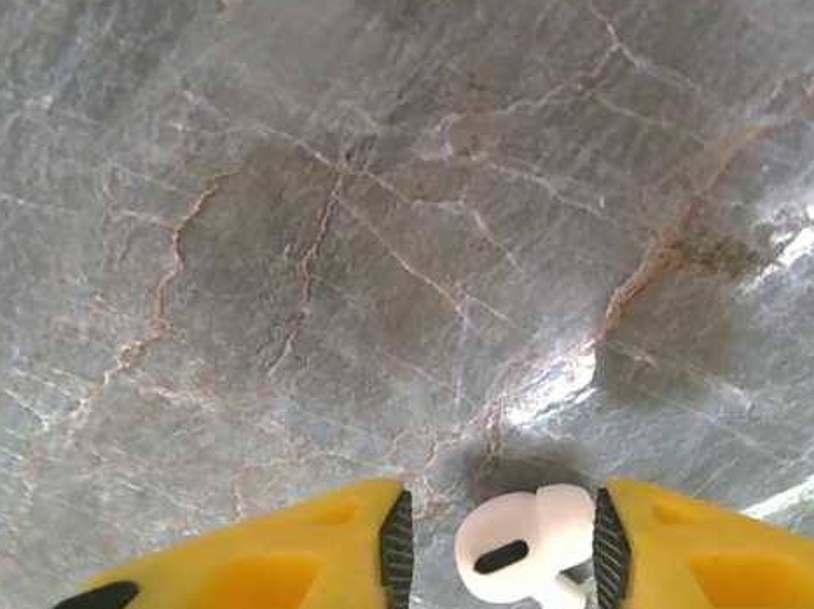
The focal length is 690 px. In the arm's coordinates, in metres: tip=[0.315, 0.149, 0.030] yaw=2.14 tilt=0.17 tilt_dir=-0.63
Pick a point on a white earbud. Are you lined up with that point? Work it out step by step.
White earbud: pixel (516, 545)
Where the gripper would land: (519, 429)
Offset right in the image ≈ 0.001 m
Offset up in the image ≈ -0.017 m
Image right, in the arm's axes = (cos(yaw), sin(yaw)) = (cos(2.14), sin(2.14)) = (-0.539, 0.842)
Image up, in the arm's axes = (-sin(yaw), cos(yaw)) = (-0.842, -0.539)
Move = offset right × image right + offset up × image up = 0.001 × (-0.539, 0.842) + (-0.017) × (-0.842, -0.539) = (0.014, 0.010) m
Goal = tip + move = (0.315, 0.149) + (0.014, 0.010) = (0.329, 0.159) m
Distance to move = √(0.014² + 0.010²) = 0.017 m
Lined up (within 0.02 m)? 0.017 < 0.02, so yes
